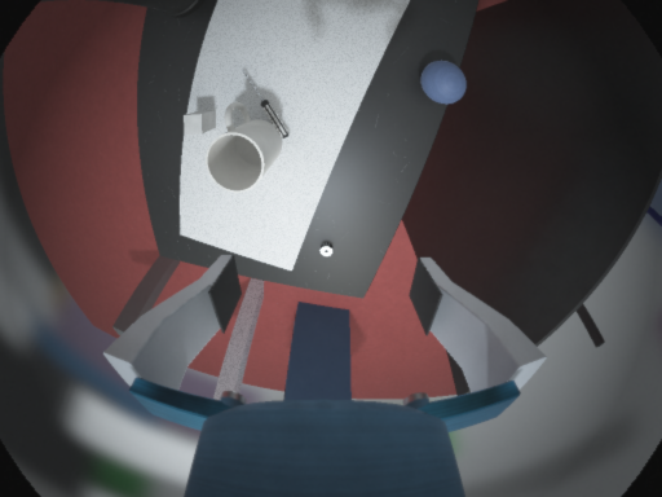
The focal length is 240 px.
How far does the camera sit from the ball at <444, 82>?
23.1 cm.
Compute the depth of the screwdriver at <270, 113> in camera coordinates.
31.2 cm.
How do the block at <199, 122> and the gear at <326, 249> compare, which is closer to the camera?
The block.
